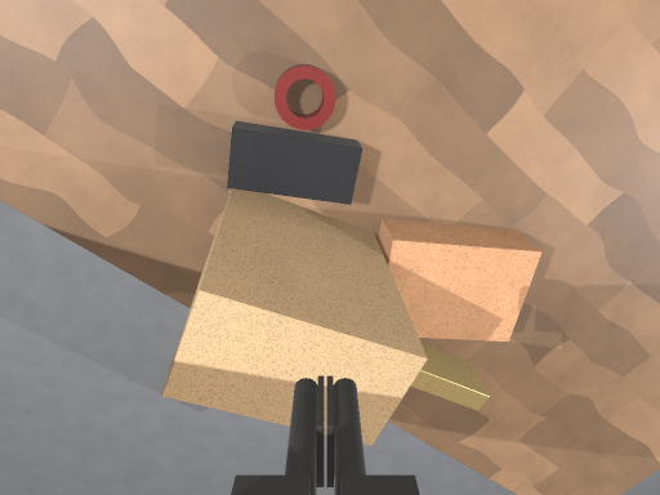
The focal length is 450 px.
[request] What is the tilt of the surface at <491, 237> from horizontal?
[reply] Approx. 90 degrees
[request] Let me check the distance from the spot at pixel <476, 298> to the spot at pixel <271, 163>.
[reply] Approx. 23.9 centimetres
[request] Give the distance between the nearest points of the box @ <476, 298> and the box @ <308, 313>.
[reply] Approx. 0.5 centimetres
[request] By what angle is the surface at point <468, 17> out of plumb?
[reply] Approx. 90 degrees
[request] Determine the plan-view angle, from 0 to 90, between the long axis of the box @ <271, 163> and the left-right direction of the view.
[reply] Approx. 10 degrees
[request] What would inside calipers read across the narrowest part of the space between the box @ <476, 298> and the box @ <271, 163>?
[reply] Approx. 4.6 centimetres
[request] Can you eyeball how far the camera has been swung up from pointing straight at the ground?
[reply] Approx. 27 degrees
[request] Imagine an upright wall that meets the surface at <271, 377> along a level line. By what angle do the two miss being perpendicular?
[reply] Approx. 0 degrees
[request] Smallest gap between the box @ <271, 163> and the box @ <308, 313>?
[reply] Approx. 0.4 centimetres
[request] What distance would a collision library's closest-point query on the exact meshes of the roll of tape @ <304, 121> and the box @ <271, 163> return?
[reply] Approx. 0.5 centimetres
